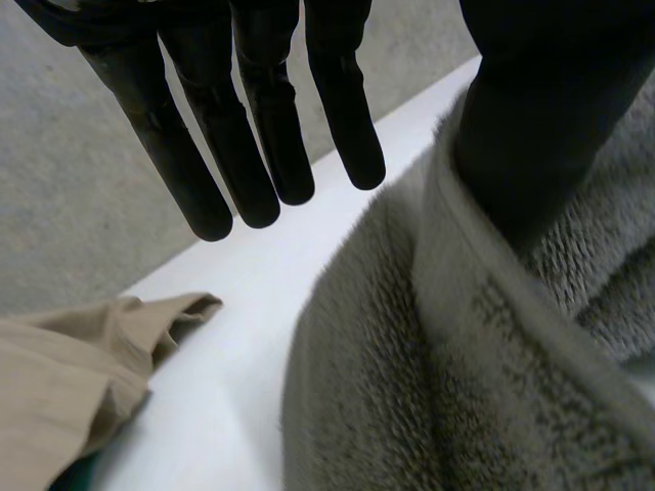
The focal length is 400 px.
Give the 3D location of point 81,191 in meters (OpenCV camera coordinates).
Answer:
(-0.369, -0.086, 0.595)

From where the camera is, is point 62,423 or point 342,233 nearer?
point 62,423

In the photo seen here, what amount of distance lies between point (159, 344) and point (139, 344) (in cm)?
1.9

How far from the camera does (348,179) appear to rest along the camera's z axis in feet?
1.85

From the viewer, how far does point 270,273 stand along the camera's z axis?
0.42 meters

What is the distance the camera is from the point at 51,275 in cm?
59.7

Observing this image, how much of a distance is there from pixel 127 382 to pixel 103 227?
0.38m

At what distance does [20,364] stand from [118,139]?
0.44 metres

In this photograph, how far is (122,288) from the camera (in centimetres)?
64.7

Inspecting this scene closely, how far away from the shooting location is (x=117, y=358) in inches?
13.82

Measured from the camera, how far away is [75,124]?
575 mm

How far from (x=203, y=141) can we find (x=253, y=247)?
0.828 feet

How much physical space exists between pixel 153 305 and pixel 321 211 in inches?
8.80

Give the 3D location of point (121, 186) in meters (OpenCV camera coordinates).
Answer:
(-0.321, -0.097, 0.619)

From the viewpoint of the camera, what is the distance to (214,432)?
0.26 m

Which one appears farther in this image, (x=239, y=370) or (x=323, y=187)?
(x=323, y=187)

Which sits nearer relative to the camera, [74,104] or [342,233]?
[342,233]

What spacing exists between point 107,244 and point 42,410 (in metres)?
0.43

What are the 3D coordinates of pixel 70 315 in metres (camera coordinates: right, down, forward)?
(-0.235, 0.061, 0.363)

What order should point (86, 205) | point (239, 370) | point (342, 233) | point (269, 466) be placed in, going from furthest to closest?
point (86, 205) → point (342, 233) → point (239, 370) → point (269, 466)

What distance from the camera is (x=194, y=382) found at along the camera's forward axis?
1.047 feet

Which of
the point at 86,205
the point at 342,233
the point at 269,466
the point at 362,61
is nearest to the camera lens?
the point at 269,466

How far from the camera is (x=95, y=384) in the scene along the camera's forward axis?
0.848ft
